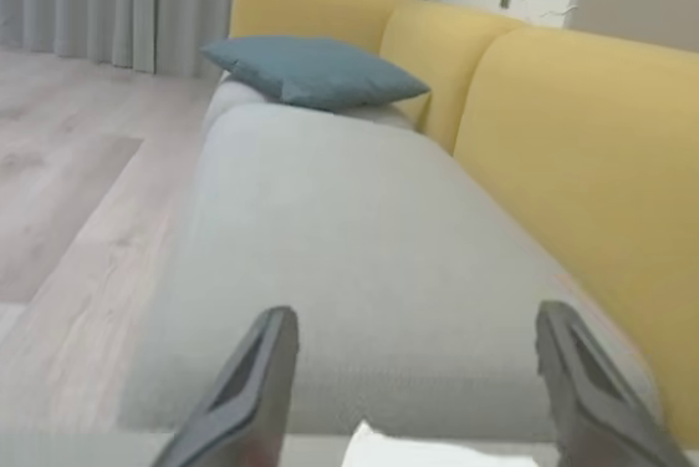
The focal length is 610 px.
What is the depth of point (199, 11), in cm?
327.4
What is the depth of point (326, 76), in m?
1.567
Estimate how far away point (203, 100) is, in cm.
294.1
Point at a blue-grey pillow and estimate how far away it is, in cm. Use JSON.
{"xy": [321, 74], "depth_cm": 156.7}
